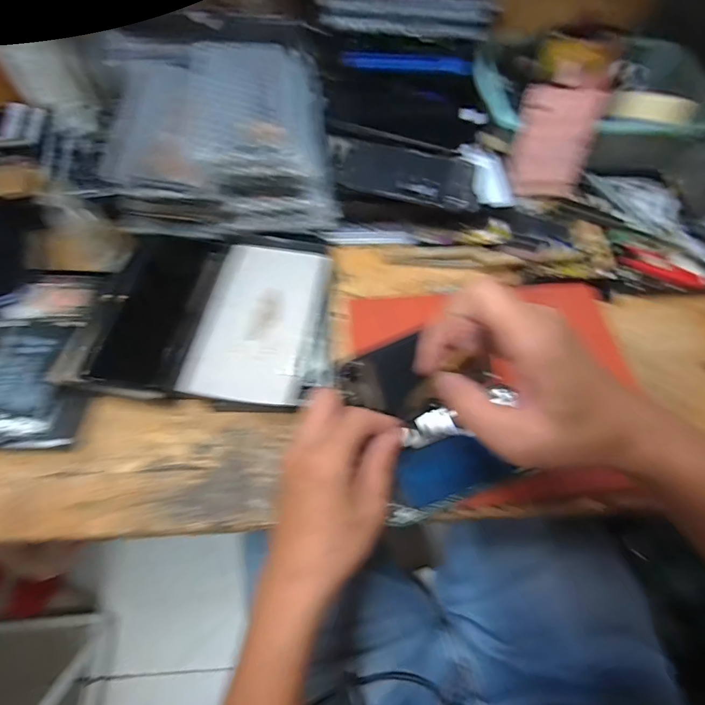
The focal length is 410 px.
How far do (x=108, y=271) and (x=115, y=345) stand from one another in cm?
9.2

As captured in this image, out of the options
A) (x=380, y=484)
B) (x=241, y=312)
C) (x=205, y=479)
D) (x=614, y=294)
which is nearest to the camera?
(x=380, y=484)

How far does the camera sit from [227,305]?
385mm

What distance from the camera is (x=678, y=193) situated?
1.523 feet

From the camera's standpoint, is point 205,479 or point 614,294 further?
point 614,294

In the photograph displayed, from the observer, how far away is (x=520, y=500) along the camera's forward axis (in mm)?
321

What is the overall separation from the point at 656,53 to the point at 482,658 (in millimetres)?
745

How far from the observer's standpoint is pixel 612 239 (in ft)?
1.451

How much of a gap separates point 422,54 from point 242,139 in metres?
0.261

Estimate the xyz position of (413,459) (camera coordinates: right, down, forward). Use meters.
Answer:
(0.049, 0.086, 0.333)

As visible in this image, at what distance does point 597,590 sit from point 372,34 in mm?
633

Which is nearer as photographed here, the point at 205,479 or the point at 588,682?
the point at 205,479

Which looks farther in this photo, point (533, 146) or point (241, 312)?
point (533, 146)

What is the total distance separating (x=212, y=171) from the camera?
1.185 feet

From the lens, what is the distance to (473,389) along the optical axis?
0.775 ft

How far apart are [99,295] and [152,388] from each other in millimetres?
120

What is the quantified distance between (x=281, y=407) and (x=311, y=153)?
23.4 centimetres

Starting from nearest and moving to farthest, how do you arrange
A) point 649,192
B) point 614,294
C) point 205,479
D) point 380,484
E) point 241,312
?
point 380,484 < point 205,479 < point 241,312 < point 614,294 < point 649,192

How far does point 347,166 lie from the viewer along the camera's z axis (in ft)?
1.350

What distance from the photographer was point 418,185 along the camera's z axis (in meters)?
0.397

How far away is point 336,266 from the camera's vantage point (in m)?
0.434

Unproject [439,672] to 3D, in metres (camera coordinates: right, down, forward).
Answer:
(0.082, 0.303, 0.391)

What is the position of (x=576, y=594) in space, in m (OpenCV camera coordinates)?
(0.230, 0.248, 0.424)
